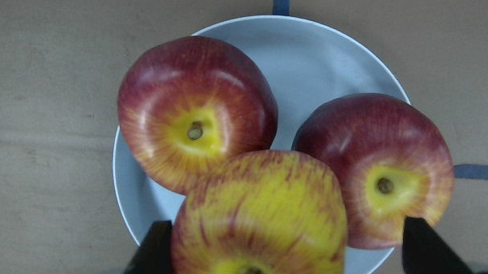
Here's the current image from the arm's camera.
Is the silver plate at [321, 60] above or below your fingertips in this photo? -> In the photo, the silver plate at [321, 60] is above the fingertips.
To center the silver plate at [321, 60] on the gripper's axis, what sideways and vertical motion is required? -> To line the gripper up with the silver plate at [321, 60] in its own frame, it should move 0.025 meters to the right and 0.071 meters up.
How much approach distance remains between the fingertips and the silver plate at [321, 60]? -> Roughly 0.070 meters.
